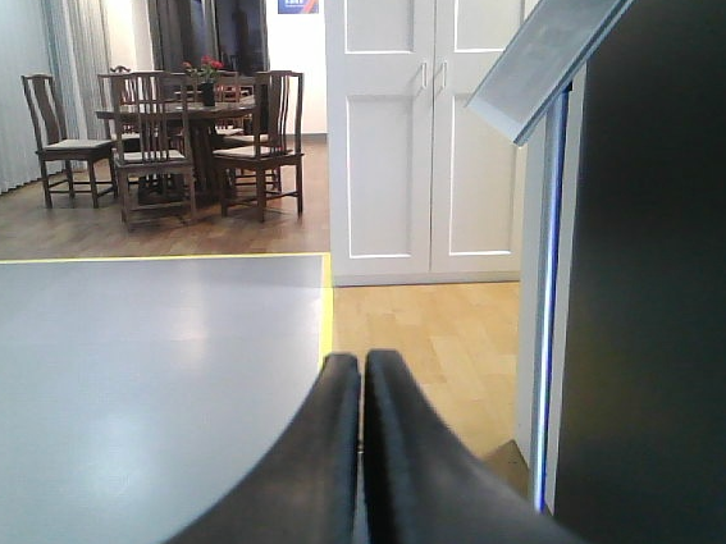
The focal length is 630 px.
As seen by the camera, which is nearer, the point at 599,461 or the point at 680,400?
the point at 680,400

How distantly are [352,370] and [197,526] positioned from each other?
5.0cm

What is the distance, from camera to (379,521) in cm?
9.9

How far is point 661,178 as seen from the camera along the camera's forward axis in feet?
2.706

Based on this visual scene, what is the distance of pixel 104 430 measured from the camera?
6.094 feet

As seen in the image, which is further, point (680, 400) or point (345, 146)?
point (345, 146)

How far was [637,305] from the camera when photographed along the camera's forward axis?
2.985 ft

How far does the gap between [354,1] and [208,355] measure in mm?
1448

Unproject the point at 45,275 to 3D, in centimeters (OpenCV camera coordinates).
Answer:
(-157.0, 1.8, 314.2)

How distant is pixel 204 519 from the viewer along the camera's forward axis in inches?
2.65

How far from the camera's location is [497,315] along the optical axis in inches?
95.21

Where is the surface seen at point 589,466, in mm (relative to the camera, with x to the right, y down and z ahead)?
(392, 337, 1121)

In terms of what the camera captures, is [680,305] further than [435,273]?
No

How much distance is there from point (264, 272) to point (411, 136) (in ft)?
3.150

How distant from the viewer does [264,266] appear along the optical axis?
3045mm

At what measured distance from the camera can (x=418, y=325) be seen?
7.761ft

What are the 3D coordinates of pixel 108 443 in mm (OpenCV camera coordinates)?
(-714, 481, 1803)

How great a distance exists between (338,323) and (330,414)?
2.333 meters

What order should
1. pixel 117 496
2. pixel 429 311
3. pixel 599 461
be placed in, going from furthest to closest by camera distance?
pixel 429 311 > pixel 117 496 > pixel 599 461

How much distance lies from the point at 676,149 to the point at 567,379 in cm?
53.4

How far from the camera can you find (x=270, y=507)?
0.232 feet

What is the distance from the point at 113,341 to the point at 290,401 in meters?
0.873

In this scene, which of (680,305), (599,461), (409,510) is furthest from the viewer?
(599,461)
